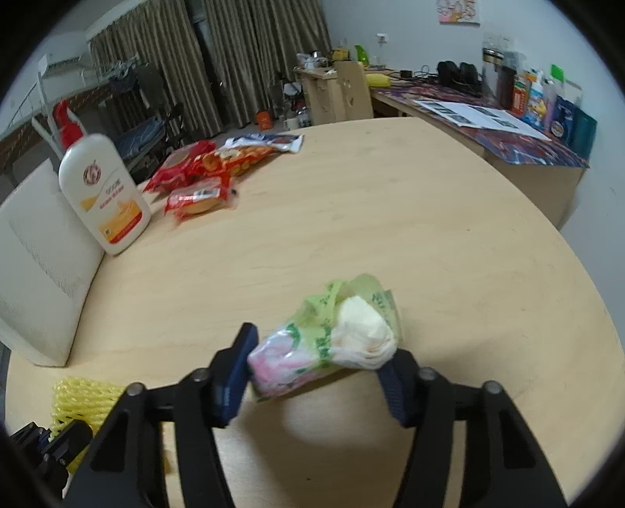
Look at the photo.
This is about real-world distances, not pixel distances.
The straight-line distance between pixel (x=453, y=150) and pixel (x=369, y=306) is 30.0 cm.
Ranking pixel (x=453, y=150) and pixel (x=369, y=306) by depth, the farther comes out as pixel (x=453, y=150).
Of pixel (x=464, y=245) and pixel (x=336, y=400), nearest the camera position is pixel (x=336, y=400).
